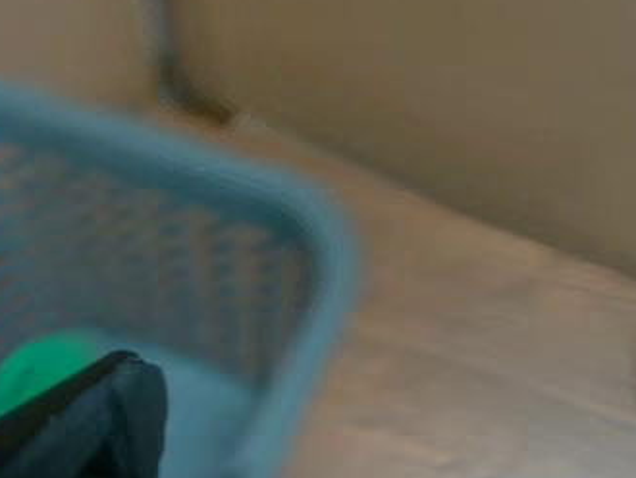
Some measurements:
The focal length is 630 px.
What's the sideways correction so the jaws line up with the grey slatted basket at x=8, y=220? Use millimetres. Left: 284 millimeters.
Along the gripper's pointing direction, would the grey slatted basket lie beyond a 100 millimeters advance? (Y/N) Y.
